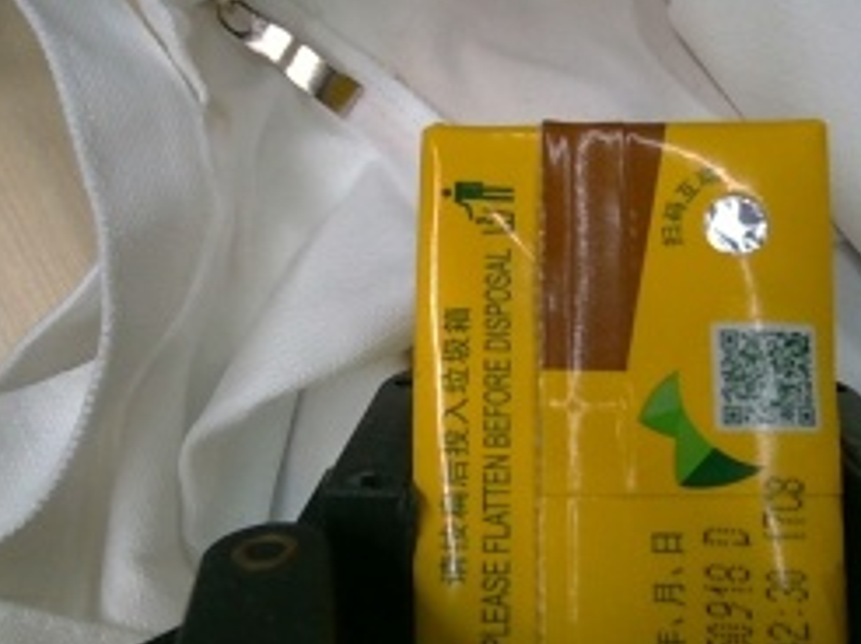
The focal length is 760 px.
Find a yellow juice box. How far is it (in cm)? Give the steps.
Pixel: (631, 575)
Edge pixels: (414, 453), (838, 453)
Apparent span = 838 - 414 = 424 px
Real span ≈ 3.9 cm
Distance from the camera = focal length × real span / apparent span = 760 × 3.9 / 424 = 7.0 cm
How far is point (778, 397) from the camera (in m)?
0.069
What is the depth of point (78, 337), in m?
0.130
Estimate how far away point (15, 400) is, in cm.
12.3
